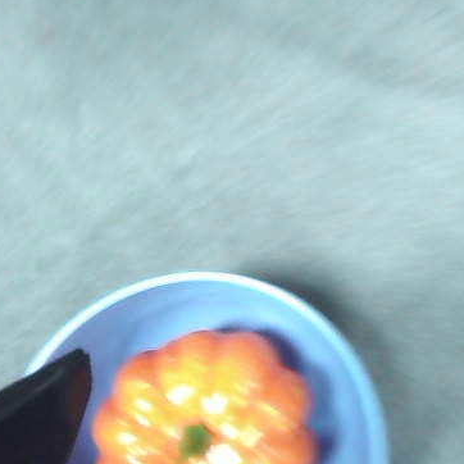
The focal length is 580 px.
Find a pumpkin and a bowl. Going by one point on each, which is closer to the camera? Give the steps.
Pumpkin: pixel (207, 446), depth: about 19.9 cm
Bowl: pixel (153, 312), depth: about 22.9 cm
Depths: 19.9 < 22.9
Answer: pumpkin
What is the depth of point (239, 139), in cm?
27.7
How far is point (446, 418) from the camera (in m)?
0.261
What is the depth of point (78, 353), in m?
0.119
